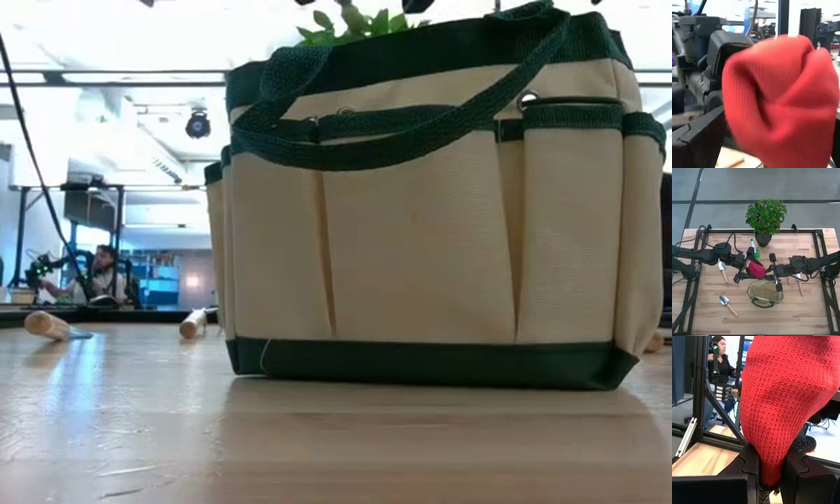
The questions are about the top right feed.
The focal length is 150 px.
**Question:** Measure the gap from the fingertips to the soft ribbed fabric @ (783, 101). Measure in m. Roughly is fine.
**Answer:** 0.04 m

